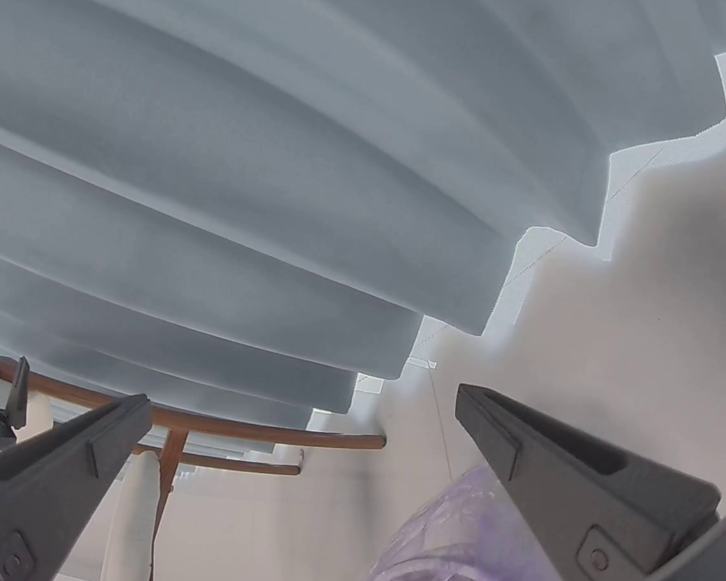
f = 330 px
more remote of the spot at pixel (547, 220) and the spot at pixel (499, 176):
the spot at pixel (547, 220)
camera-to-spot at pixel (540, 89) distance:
28 centimetres
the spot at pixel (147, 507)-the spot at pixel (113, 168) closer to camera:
the spot at pixel (113, 168)
